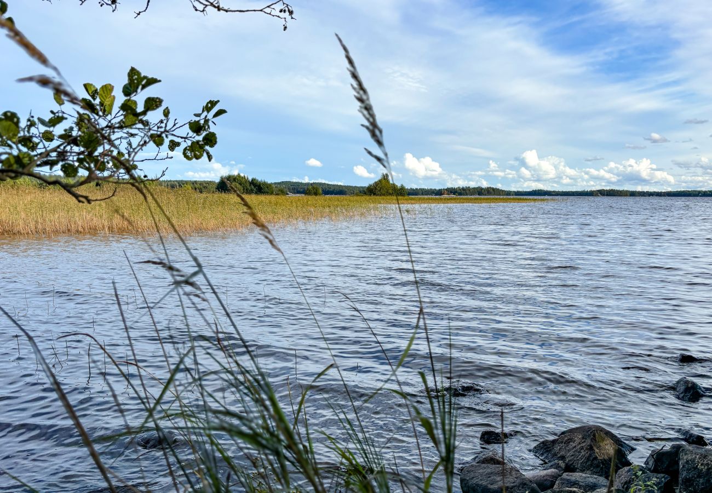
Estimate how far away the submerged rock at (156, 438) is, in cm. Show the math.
Edges: (135, 442), (181, 438)
Physical span ~ 36.5 cm
Span in the image = sqrt((181 - 135)**2 + (442 - 438)**2) = 46 px
Focal length ~ 520 px
Depth = focal length * physical span / span in the image = 520 * 36.5 / 46 = 412.6 cm
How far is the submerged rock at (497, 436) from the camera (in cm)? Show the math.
Edges: (480, 436), (513, 436)
Physical span ~ 27.3 cm
Span in the image = 513 - 480 = 33 px
Depth = focal length * physical span / span in the image = 520 * 27.3 / 33 = 430.2 cm
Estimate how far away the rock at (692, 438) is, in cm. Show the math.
Edges: (675, 430), (708, 444)
Physical span ~ 29.7 cm
Span in the image = sqrt((708 - 675)**2 + (444 - 430)**2) = 36 px
Depth = focal length * physical span / span in the image = 520 * 29.7 / 36 = 429.0 cm
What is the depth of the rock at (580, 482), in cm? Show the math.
Edges: (557, 479), (607, 486)
Physical span ~ 33.7 cm
Span in the image = sqrt((607 - 557)**2 + (486 - 479)**2) = 50 px
Depth = focal length * physical span / span in the image = 520 * 33.7 / 50 = 350.5 cm
